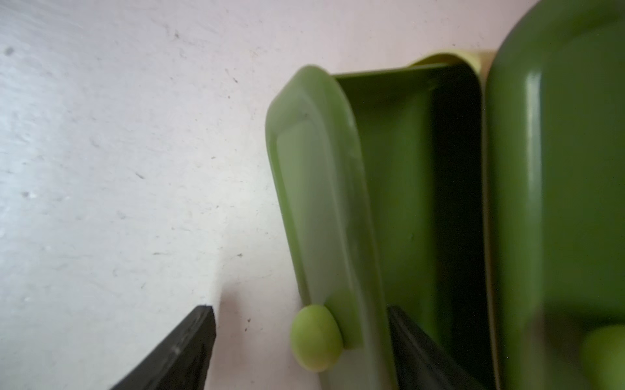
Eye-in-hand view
**Question:** Farther one, point (52, 192) or point (454, 367)?
**Answer:** point (52, 192)

**Question:** For the log: distance between point (542, 274) and point (194, 70)?
**Answer:** 158 millimetres

**Question:** How distant is point (188, 233) from point (52, 192)?
**Answer:** 51 millimetres

**Question:** How far is point (87, 166) from me, looking through this camera?
**Answer:** 89 millimetres

